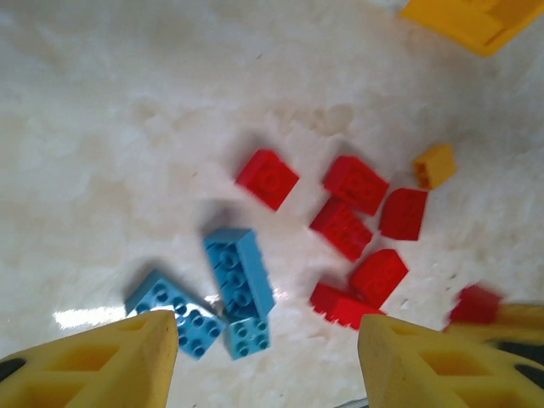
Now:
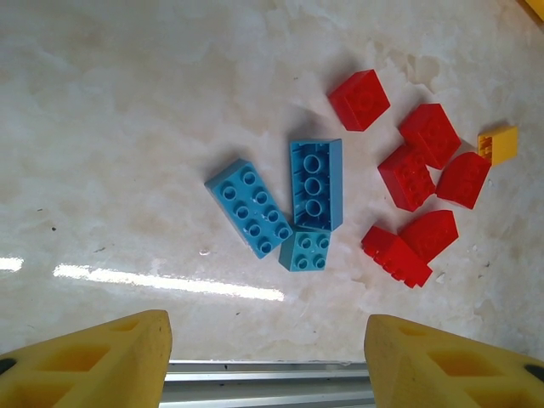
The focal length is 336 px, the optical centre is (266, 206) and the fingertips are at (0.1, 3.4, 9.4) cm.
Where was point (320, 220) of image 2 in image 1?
[249, 309]
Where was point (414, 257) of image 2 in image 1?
[364, 307]
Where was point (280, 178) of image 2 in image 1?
[203, 272]
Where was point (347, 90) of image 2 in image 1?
[249, 175]
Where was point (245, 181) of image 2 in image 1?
[158, 300]
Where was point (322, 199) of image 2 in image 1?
[245, 290]
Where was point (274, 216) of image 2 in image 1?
[199, 321]
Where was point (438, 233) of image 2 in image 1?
[386, 273]
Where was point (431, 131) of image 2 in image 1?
[353, 183]
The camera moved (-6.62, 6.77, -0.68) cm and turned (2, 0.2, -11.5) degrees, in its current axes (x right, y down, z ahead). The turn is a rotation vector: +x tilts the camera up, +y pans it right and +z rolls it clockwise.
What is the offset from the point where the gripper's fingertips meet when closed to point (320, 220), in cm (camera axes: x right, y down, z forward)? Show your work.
In image 1: (249, 309)
Lens distortion: small
Without the rotation = (249, 309) rotated by (-2, -0.2, 11.5) degrees = (226, 316)
Disparity in y = 316 - 220 = 96 px
Pixels from centre = 316 - 206 = 110 px
Depth = (focal length · move down - pixels from centre · move ahead) / disparity = (336 · 6.77 - 110 · (-0.68)) / 96 = (2274.72 - (-74.8)) / 96 = 2349.52 / 96 = 24.5 cm
Right of the camera = (x - centre x) · depth / focal length = (320 - 266) · 24.5 / 336 = 3.9 cm
Down from the camera = (y - centre y) · depth / focal length = (220 - 206) · 24.5 / 336 = 1.0 cm
Offset = (right, down, depth) - fingertips = (3.9, 1.0, 24.5) - (0.1, 3.4, 9.4) = (3.8, -2.4, 15.1) cm
Would closing now pinch that exact spot? no
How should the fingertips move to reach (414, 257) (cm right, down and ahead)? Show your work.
In image 1: (364, 307)
Lens distortion: small
Without the rotation = (364, 307) rotated by (-2, -0.2, 11.5) degrees = (340, 337)
Disparity in y = 337 - 257 = 80 px
Pixels from centre = 337 - 206 = 131 px
Depth = (focal length · move down - pixels from centre · move ahead) / disparity = (336 · 6.77 - 131 · (-0.68)) / 80 = (2274.72 - (-89.08)) / 80 = 2363.8 / 80 = 29.5 cm
Right of the camera = (x - centre x) · depth / focal length = (414 - 266) · 29.5 / 336 = 13.0 cm
Down from the camera = (y - centre y) · depth / focal length = (257 - 206) · 29.5 / 336 = 4.5 cm
Offset = (right, down, depth) - fingertips = (13.0, 4.5, 29.5) - (0.1, 3.4, 9.4) = (12.9, 1.1, 20.1) cm
Would closing now pinch that exact spot? no
